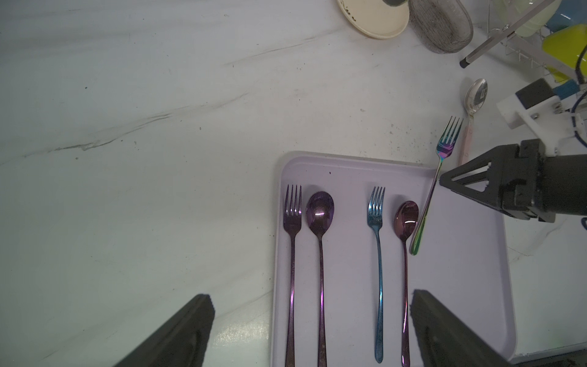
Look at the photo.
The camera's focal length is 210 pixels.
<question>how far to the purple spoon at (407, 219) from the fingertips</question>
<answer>257 mm</answer>
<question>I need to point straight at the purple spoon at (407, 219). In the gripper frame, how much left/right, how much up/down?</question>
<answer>right by 159 mm, then down by 91 mm</answer>
